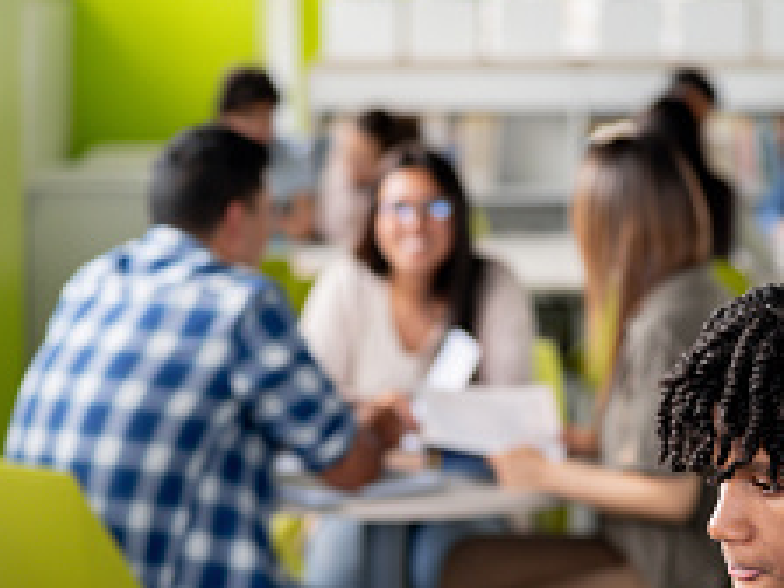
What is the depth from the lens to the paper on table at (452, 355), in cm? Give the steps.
Edge pixels: (467, 331), (438, 391)
Real size across the line of sight ≈ 13.1 cm
Apparent size = √((467 − 438)² + (391 − 331)²) = 67 px
Focal length ≈ 2420 px
Distance = focal length × real size ÷ apparent size = 2420 × 13.1 ÷ 67 = 473.2 cm
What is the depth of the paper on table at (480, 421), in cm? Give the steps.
Edge pixels: (416, 420), (561, 420)
Real size across the line of sight ≈ 25.9 cm
Apparent size = 561 − 416 = 145 px
Distance = focal length × real size ÷ apparent size = 2420 × 25.9 ÷ 145 = 432.3 cm
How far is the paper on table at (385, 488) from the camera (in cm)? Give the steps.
Edge pixels: (277, 494), (446, 487)
Real size across the line of sight ≈ 30.0 cm
Apparent size = √((446 − 277)² + (494 − 487)²) = 169 px
Distance = focal length × real size ÷ apparent size = 2420 × 30.0 ÷ 169 = 429.6 cm
